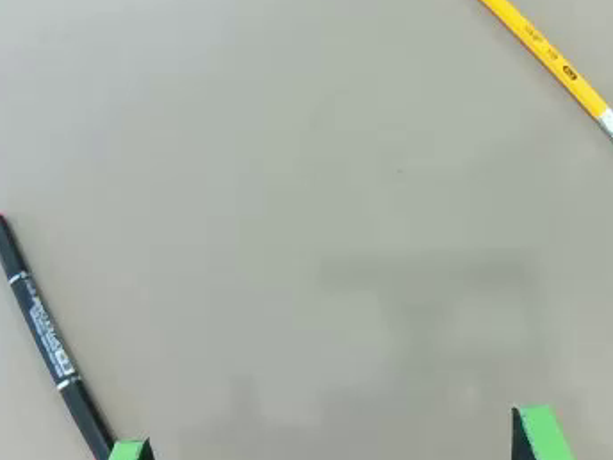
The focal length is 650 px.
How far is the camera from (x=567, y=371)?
231mm

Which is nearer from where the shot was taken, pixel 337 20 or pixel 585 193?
pixel 585 193

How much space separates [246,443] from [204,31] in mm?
179

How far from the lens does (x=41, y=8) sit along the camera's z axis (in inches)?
11.84

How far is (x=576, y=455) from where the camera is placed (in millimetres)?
225

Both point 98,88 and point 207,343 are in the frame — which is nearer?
point 207,343

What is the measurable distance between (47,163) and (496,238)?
0.664 feet

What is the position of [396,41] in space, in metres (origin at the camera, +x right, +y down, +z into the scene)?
(0.037, -0.079, 0.263)

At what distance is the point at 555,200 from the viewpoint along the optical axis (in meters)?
0.241

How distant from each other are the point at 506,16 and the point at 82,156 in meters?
0.195

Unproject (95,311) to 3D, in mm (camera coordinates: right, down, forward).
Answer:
(-92, 35, 271)

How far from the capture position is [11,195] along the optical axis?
0.943ft

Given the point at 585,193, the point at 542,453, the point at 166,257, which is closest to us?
the point at 542,453

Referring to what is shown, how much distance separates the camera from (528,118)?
248mm

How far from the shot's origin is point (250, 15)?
0.908 feet

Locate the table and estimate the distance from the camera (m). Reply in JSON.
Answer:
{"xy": [286, 84], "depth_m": 0.269}

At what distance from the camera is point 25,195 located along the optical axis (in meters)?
0.286

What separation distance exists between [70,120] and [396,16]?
0.509 ft

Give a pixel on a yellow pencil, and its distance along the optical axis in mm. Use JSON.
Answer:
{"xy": [505, 18], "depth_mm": 251}
